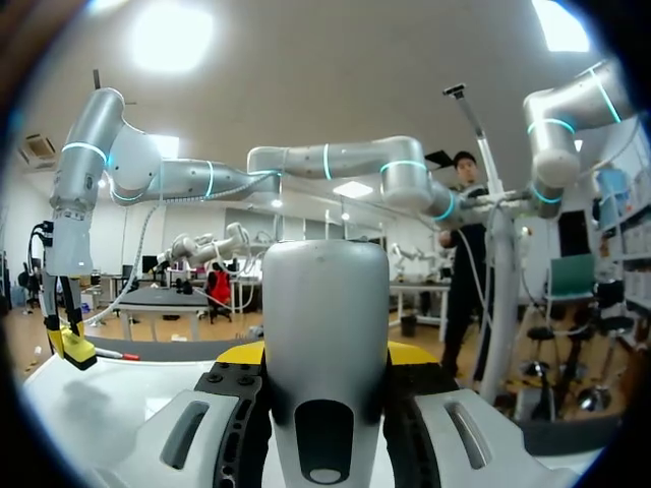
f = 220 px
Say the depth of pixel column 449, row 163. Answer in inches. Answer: About 114.7in from the camera.
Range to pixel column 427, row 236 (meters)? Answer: Looks like 4.230m.
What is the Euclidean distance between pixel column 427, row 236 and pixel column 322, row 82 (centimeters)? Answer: That's roughly 362.9cm.
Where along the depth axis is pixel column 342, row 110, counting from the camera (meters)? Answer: Looks like 1.996m.
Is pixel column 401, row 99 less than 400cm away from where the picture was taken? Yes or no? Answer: Yes.
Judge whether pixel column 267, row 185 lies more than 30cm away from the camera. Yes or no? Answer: Yes.
